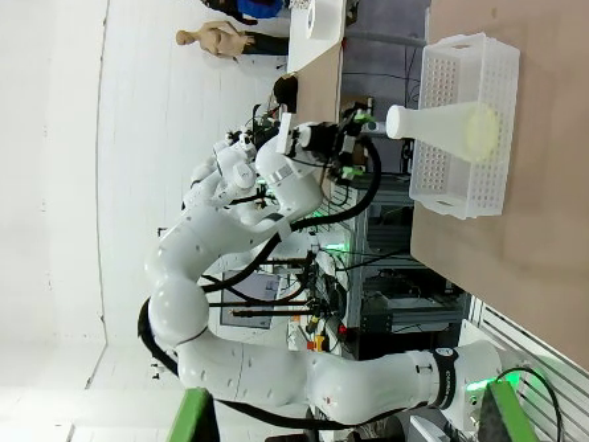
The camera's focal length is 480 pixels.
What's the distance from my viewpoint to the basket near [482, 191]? 27.1in
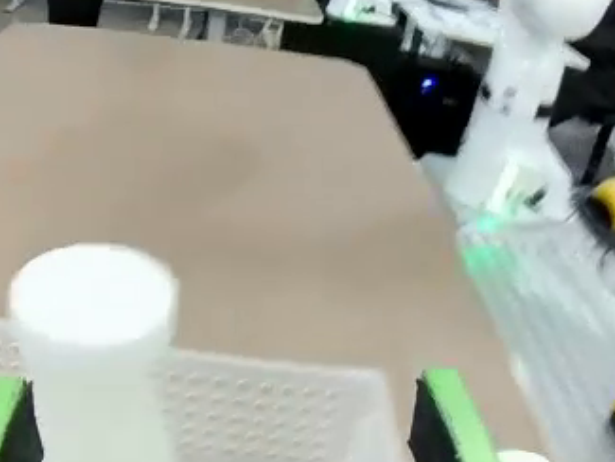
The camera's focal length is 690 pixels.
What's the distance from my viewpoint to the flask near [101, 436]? 7.9in
